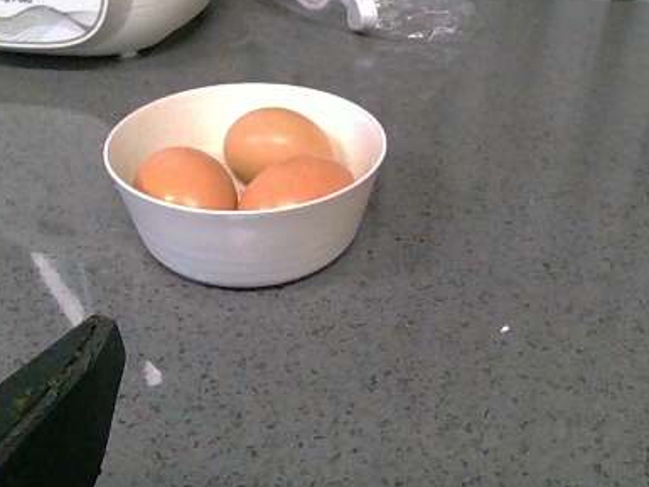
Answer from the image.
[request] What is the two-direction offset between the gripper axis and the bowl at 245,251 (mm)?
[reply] You'd move 40 millimetres to the left and 77 millimetres down.
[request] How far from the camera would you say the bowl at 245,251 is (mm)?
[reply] 251 millimetres, roughly.
